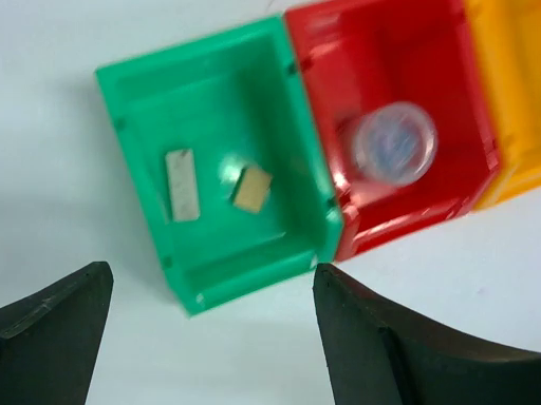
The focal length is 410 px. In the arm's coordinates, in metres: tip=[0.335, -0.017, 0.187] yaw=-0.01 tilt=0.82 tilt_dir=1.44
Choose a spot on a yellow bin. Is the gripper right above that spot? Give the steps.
Yellow bin: pixel (514, 2)
Where the gripper would land: (191, 228)
Error right in the image ≈ 0.274 m
Error up in the image ≈ 0.188 m
Image right, in the arm's axes = (cos(yaw), sin(yaw)) = (cos(-0.01), sin(-0.01)) = (1.000, -0.010)
Image up, in the arm's axes = (-sin(yaw), cos(yaw)) = (0.010, 1.000)
Move = error right × image right + error up × image up = 0.274 × (1.000, -0.010) + 0.188 × (0.010, 1.000) = (0.276, 0.185) m
Target = tip + move = (0.335, -0.017) + (0.276, 0.185) = (0.611, 0.168) m
Length of the move = √(0.276² + 0.185²) = 0.332 m
Lined up (within 0.02 m)? 0.332 ≥ 0.02, so no
